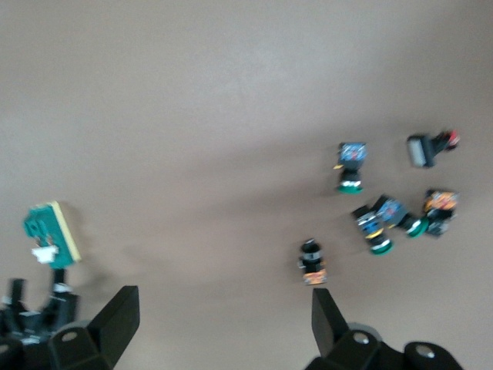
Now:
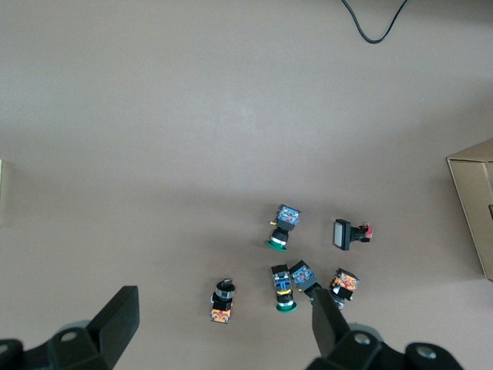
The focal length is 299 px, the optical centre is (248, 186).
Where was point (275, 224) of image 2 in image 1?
[340, 167]
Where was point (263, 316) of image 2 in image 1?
[359, 264]
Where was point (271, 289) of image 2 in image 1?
[359, 235]
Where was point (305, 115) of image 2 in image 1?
[333, 31]
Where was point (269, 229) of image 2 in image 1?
[336, 174]
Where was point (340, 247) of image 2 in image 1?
[422, 165]
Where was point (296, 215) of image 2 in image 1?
[361, 149]
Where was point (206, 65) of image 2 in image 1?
[203, 23]
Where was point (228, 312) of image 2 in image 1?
[321, 272]
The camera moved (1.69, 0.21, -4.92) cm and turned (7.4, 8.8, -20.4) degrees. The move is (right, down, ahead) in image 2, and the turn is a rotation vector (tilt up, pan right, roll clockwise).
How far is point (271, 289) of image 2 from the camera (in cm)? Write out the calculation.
Match in image 1: (359, 235)
Lens distortion: small
Without the rotation = (359, 235) rotated by (-7.4, -8.8, 20.4) degrees = (283, 300)
Shift in x = 283 - 271 = 12 px
Pixels from centre = 283 - 248 = 35 px
Depth = (focal length * move right - pixels from centre * move ahead) / shift = (299 * 1.69 - 35 * (-4.92)) / 12 = (505.31 - (-172.2)) / 12 = 677.51 / 12 = 56.5 cm
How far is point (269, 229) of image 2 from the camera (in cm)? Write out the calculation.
Match in image 1: (336, 174)
Lens distortion: small
Without the rotation = (336, 174) rotated by (-7.4, -8.8, 20.4) degrees = (281, 235)
Shift in x = 281 - 269 = 12 px
Pixels from centre = 281 - 248 = 33 px
Depth = (focal length * move right - pixels from centre * move ahead) / shift = (299 * 1.69 - 33 * (-4.92)) / 12 = (505.31 - (-162.36)) / 12 = 667.67 / 12 = 55.6 cm
